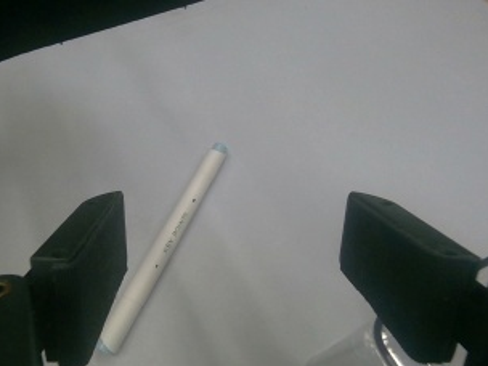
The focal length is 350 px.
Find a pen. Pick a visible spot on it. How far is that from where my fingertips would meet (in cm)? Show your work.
Where the fingertips would meet: at (223, 212), depth ~ 11.2 cm
Pen: at (172, 241), depth ~ 20.9 cm
Forward = object depth - fingertip depth = 20.9 - 11.2 = 9.7 cm
Right of the fingertips ~ -2.3 cm
Down from the fingertips ~ 2.3 cm
Total distance = sqrt(forward**2 + right**2 + down**2) = sqrt(9.7**2 + (-2.3)**2 + 2.3**2) = 10.2 cm
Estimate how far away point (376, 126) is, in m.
0.256
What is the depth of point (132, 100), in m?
0.288
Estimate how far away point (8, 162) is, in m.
0.262
